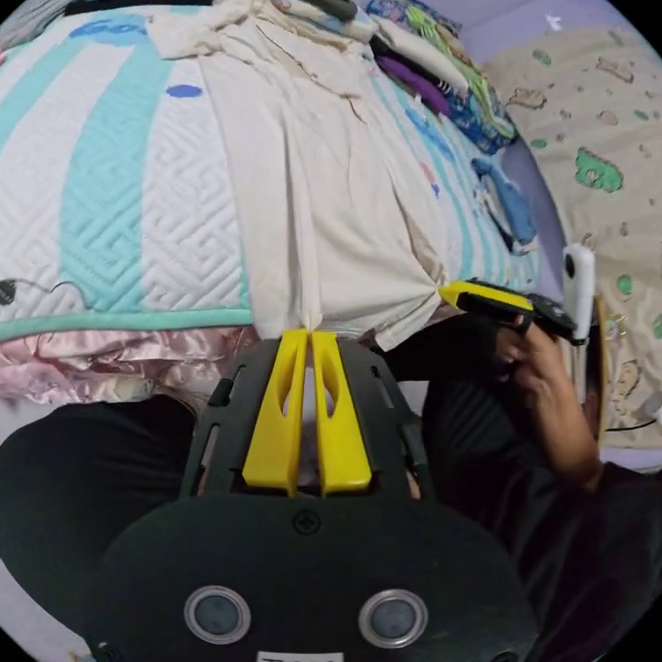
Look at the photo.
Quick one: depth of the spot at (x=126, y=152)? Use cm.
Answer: About 12.0 cm
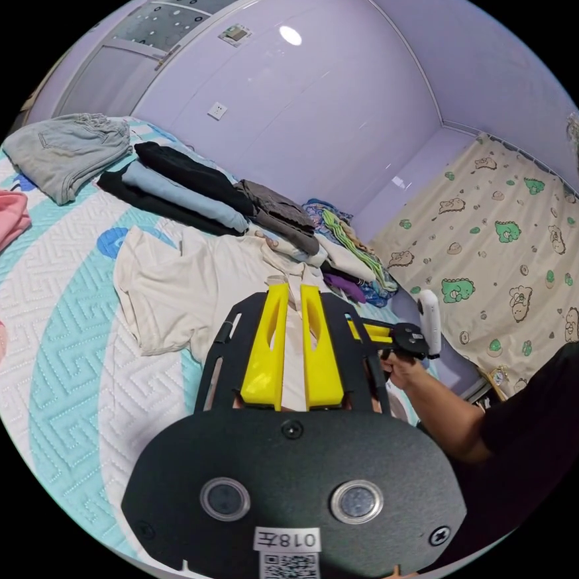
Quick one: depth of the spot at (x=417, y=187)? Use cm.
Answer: About 135.6 cm
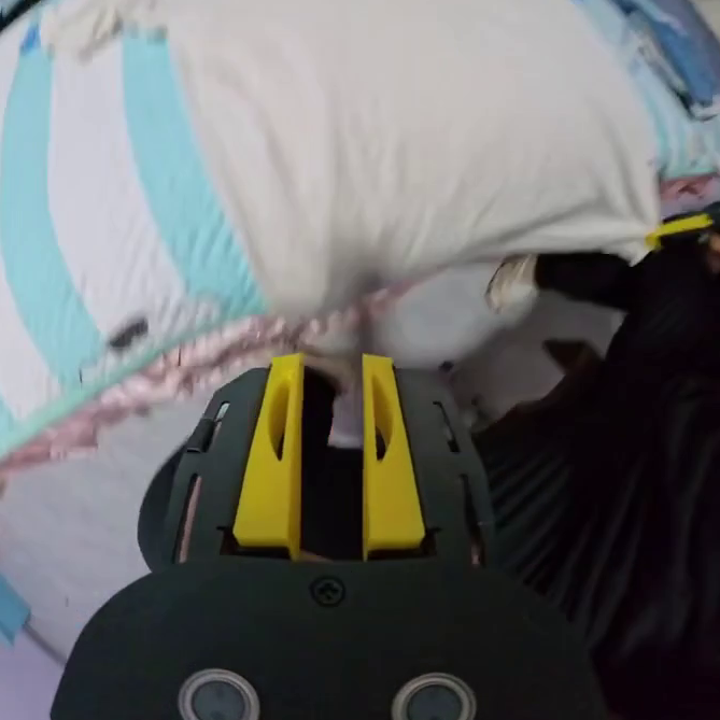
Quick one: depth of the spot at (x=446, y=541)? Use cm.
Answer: About 6.1 cm
